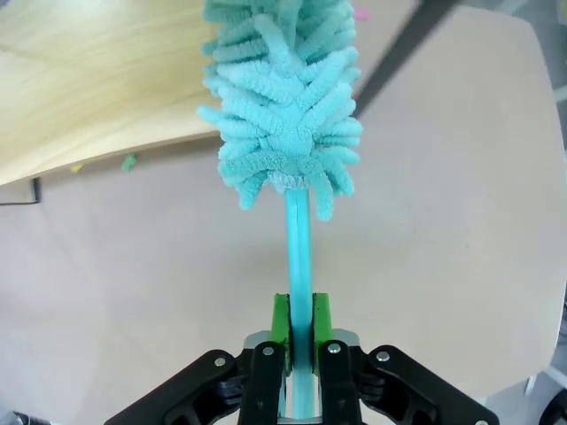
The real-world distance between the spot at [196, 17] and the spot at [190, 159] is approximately one hundred ninety millimetres.
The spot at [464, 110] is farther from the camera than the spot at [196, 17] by one hundred sixty-five millimetres.
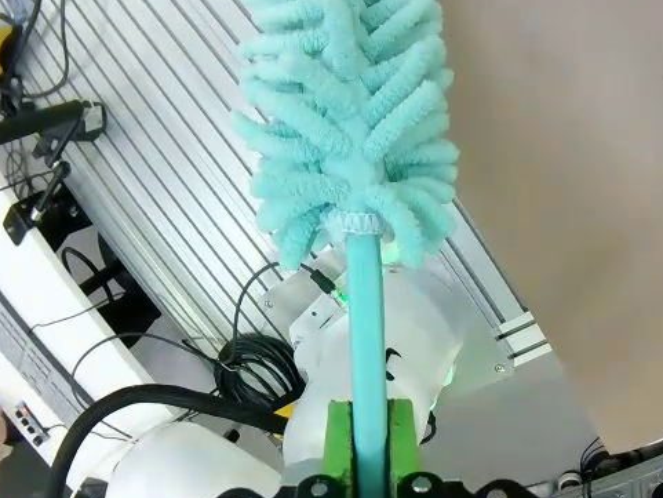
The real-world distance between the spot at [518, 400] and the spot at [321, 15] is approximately one thousand five hundred five millimetres.
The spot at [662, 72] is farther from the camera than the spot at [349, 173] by one hundred forty-seven millimetres.
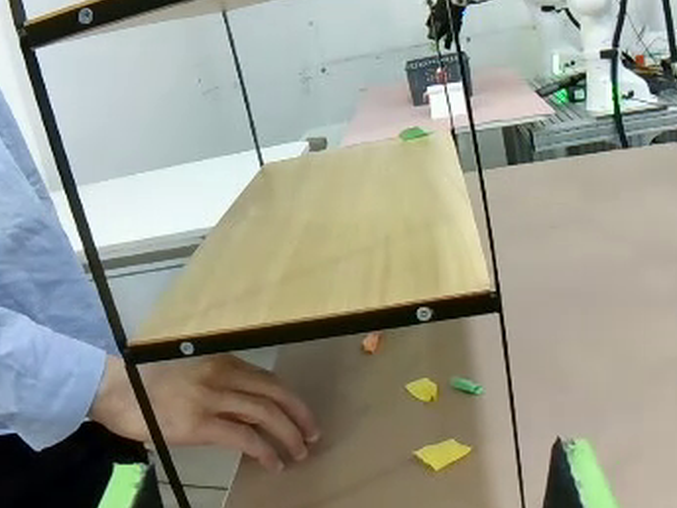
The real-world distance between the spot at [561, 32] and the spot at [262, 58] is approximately one thousand six hundred twenty-eight millimetres.
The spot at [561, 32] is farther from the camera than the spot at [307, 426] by two thousand one hundred forty millimetres.
